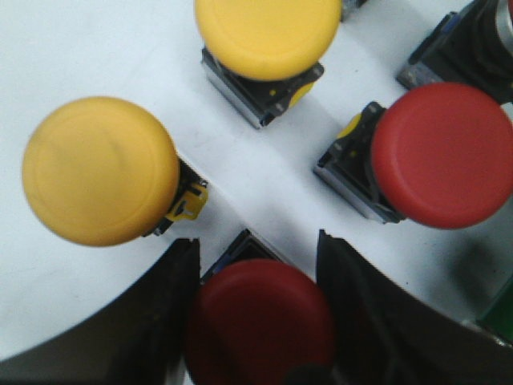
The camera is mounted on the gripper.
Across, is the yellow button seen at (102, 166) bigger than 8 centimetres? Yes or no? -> no
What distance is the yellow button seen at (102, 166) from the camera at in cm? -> ~9.8 centimetres
